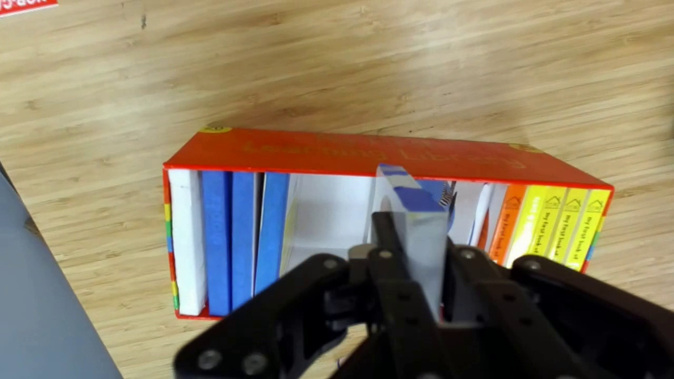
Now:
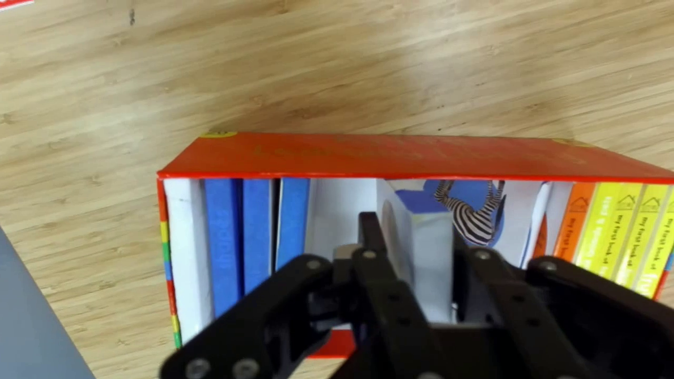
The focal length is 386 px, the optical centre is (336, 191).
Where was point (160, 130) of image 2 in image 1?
[164, 121]
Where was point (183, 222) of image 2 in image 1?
[183, 206]
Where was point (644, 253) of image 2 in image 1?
[567, 245]
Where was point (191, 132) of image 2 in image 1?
[192, 124]
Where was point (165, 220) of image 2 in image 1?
[168, 203]
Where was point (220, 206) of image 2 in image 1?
[215, 191]
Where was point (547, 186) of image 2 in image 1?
[489, 187]
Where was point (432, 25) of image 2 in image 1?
[406, 40]
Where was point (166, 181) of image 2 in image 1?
[170, 171]
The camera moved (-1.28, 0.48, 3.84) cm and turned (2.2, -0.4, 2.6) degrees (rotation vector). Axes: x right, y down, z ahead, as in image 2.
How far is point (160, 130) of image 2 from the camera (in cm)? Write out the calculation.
Match in image 1: (164, 121)
Lens distortion: small
Corrected for the turn = (164, 121) rotated by (-2.2, 0.4, -2.6) degrees = (166, 144)
Parallax in y = 144 - 130 = 14 px
Pixels from centre = 144 - 191 = -47 px
Depth = (focal length * move down - pixels from centre * move ahead) / parallax = (386 * 0.48 - (-47) * 3.84) / 14 = (185.28 - (-180.48)) / 14 = 365.76 / 14 = 26.1 cm
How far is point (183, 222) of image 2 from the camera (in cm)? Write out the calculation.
Match in image 1: (183, 206)
Lens distortion: small
Corrected for the turn = (183, 206) rotated by (-2.2, 0.4, -2.6) degrees = (187, 228)
Parallax in y = 228 - 222 = 6 px, too small to triangulate
Depth: about 18.1 cm
